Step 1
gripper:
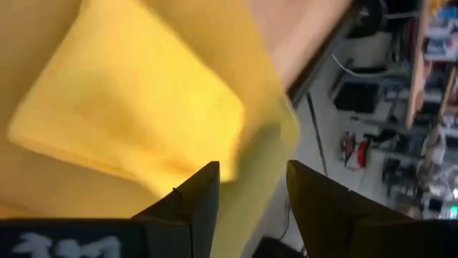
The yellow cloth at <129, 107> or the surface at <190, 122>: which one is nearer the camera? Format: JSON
{"answer": "yellow cloth at <129, 107>"}

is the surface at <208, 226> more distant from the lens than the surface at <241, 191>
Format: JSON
{"answer": false}

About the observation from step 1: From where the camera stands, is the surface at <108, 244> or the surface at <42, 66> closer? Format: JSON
{"answer": "surface at <108, 244>"}

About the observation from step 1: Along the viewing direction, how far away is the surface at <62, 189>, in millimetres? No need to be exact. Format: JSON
{"answer_mm": 155}

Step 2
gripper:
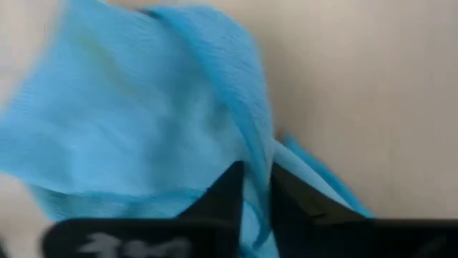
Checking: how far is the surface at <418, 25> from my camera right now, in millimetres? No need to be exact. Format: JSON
{"answer_mm": 96}

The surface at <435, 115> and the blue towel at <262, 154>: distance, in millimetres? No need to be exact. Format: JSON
{"answer_mm": 85}

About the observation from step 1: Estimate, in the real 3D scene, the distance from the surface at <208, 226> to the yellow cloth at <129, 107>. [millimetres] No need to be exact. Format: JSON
{"answer_mm": 127}

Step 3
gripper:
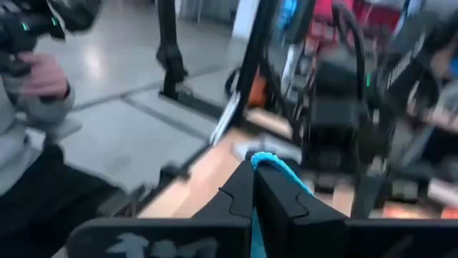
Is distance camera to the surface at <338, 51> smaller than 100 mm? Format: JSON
{"answer": false}

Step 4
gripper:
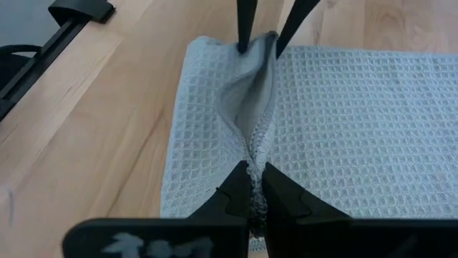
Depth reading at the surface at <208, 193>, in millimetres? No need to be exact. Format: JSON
{"answer_mm": 157}

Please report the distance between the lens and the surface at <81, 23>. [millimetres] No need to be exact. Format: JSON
{"answer_mm": 229}

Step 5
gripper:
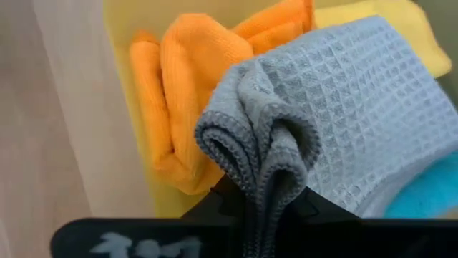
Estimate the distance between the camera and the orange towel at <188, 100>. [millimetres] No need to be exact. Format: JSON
{"answer_mm": 117}

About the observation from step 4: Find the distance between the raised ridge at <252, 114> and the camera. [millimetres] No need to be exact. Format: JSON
{"answer_mm": 180}

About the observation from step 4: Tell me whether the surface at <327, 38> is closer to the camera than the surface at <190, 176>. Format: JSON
{"answer": false}

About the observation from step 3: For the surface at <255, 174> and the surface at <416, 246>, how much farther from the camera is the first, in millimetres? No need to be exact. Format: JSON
{"answer_mm": 55}

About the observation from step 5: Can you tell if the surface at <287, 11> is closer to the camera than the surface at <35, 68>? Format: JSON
{"answer": true}

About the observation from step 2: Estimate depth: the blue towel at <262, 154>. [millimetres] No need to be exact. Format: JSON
{"answer_mm": 98}

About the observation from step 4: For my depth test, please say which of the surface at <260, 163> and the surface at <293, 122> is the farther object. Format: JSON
{"answer": "surface at <293, 122>"}

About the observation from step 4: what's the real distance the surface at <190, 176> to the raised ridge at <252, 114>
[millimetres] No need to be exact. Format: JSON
{"answer_mm": 66}

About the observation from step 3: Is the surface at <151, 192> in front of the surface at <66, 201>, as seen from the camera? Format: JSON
{"answer": true}

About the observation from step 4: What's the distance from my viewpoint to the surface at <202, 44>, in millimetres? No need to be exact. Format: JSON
{"answer_mm": 216}

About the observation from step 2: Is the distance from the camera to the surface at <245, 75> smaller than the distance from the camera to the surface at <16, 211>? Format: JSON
{"answer": true}

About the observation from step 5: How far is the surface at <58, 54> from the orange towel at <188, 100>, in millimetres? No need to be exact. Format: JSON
{"answer_mm": 120}

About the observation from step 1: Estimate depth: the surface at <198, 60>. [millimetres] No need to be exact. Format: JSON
{"answer_mm": 211}

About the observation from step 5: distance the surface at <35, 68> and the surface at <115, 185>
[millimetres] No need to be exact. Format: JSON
{"answer_mm": 99}

